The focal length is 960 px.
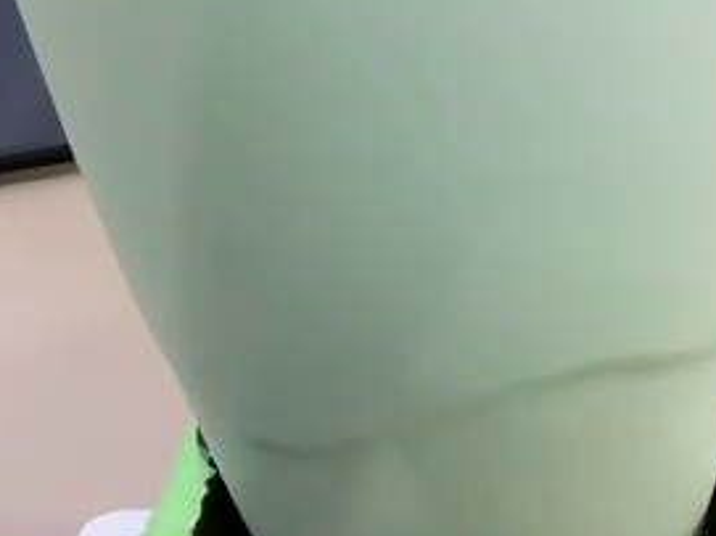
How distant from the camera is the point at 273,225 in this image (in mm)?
70

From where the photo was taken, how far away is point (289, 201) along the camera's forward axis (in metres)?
0.07

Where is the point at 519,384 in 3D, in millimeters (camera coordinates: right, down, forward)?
(13, 10, 79)

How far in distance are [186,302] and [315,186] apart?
0.02 m

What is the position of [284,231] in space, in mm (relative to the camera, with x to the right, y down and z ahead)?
(-5, -3, 70)

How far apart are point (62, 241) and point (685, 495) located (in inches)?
11.07

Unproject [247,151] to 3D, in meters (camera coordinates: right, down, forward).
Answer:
(-0.008, -0.008, 0.066)

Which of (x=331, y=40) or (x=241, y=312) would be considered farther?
(x=241, y=312)

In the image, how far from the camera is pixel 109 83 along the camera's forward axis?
0.07m

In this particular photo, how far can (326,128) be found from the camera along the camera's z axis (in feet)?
0.21

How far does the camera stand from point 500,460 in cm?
8.6

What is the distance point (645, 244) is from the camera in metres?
0.07

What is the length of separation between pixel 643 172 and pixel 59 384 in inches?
9.46

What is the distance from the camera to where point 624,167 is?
2.63 inches

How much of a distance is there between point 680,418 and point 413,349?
0.03 meters

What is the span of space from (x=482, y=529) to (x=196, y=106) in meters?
0.05

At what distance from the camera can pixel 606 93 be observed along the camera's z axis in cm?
6.2

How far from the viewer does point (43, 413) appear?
0.879 ft
